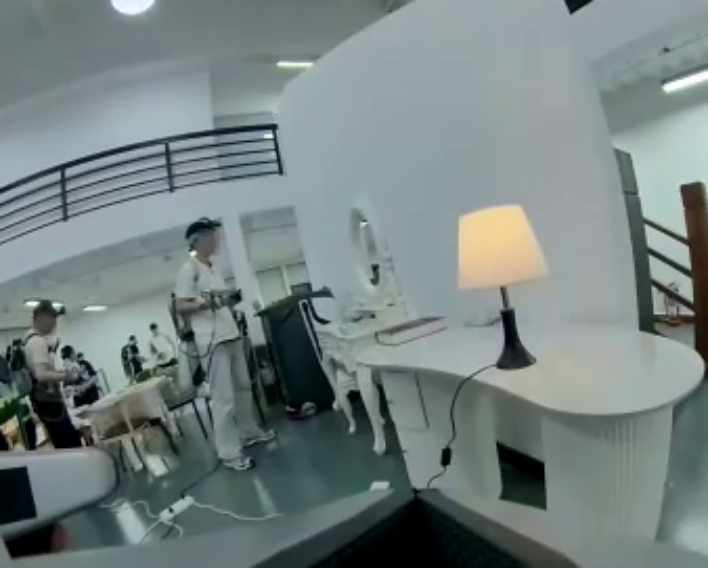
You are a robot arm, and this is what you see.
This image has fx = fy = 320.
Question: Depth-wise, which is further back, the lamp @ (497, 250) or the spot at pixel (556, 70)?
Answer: The spot at pixel (556, 70) is the farther one.

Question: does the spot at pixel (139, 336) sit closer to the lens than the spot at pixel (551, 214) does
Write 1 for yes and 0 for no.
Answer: 0

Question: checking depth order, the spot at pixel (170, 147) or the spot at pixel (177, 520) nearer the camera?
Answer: The nearer one is the spot at pixel (177, 520).

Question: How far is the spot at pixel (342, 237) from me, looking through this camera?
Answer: I'd estimate 2.7 m.

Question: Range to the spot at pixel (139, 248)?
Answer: 4.4 m from the camera.

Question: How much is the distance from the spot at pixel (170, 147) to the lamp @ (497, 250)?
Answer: My estimate is 4.9 m.

